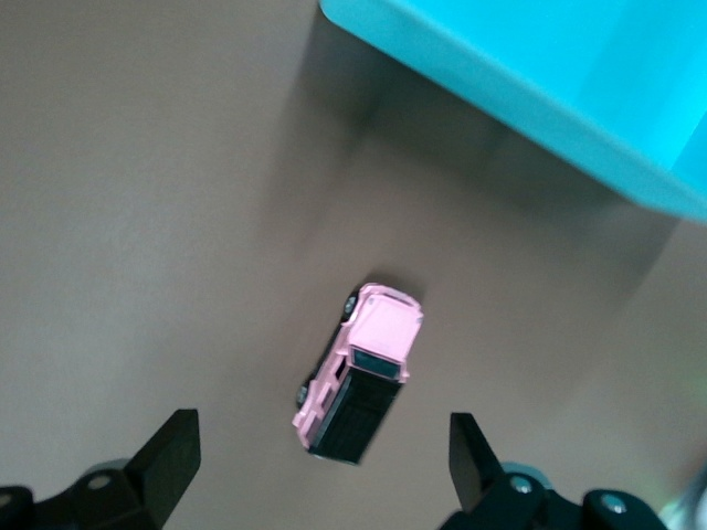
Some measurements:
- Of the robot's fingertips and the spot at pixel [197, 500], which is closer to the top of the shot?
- The robot's fingertips are closer to the top edge than the spot at pixel [197, 500].
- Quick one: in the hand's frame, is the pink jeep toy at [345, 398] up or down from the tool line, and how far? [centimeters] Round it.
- Move the gripper 4 centimeters down.
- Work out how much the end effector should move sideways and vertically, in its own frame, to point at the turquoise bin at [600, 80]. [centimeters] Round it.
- It's 19 centimeters to the right and 18 centimeters up in the gripper's frame.
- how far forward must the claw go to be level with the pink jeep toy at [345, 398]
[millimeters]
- About 124 millimeters.
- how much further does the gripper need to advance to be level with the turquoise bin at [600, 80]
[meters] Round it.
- Estimated 0.17 meters.
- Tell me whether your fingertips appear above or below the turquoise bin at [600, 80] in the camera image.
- The fingertips appear below the turquoise bin at [600, 80] in the camera image.
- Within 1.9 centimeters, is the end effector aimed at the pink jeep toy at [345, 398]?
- No.
